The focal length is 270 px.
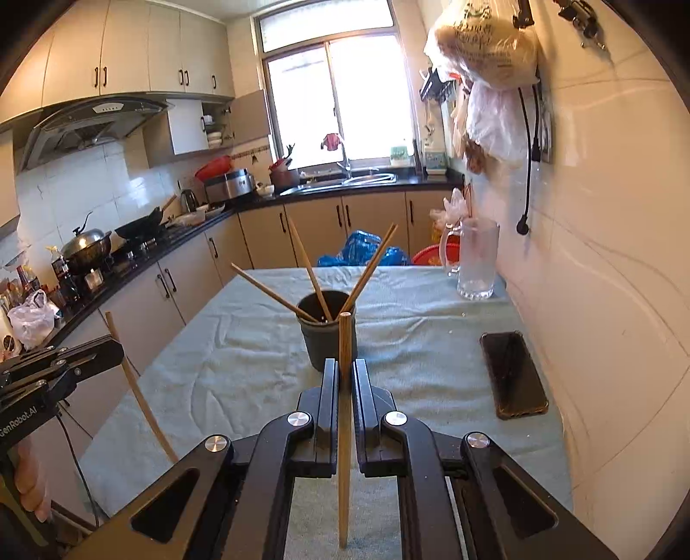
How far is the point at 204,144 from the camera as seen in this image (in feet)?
5.00

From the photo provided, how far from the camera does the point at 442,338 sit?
41.4 cm

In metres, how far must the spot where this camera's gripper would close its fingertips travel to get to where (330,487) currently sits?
0.20

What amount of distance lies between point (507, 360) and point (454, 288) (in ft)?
0.77

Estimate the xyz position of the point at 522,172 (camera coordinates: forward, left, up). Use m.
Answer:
(0.538, -0.501, 0.342)

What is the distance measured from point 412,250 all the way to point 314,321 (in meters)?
1.31

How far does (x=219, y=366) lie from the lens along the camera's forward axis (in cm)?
42.3

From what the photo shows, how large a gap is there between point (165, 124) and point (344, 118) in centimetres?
132.0

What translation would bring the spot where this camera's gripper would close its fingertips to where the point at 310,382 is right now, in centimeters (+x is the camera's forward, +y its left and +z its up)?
(24.6, 4.4, -8.8)

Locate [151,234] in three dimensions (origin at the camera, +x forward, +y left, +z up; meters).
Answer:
(1.183, 1.059, 0.357)

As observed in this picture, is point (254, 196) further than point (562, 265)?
Yes

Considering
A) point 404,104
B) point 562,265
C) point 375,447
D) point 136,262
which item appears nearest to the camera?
point 375,447

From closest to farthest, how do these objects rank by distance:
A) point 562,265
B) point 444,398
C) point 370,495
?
point 370,495 → point 444,398 → point 562,265

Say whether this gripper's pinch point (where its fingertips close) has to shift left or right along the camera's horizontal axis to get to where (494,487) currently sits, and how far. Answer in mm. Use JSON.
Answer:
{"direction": "right", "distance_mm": 38}

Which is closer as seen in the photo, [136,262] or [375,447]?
[375,447]

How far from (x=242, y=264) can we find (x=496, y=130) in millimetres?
1654

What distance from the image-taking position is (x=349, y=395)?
11.4 centimetres

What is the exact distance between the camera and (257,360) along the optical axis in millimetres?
427

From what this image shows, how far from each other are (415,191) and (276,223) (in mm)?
885

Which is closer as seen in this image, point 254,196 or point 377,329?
point 377,329

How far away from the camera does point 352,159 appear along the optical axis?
188.0cm

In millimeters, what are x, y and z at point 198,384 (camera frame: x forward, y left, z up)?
(388, 241, -147)

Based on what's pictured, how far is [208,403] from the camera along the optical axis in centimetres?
35.3

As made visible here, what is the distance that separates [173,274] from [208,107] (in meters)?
1.54

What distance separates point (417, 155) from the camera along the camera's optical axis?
1657mm

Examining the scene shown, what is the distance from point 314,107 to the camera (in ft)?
5.66

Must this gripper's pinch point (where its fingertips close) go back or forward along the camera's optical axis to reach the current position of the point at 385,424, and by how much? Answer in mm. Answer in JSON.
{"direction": "back", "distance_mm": 53}
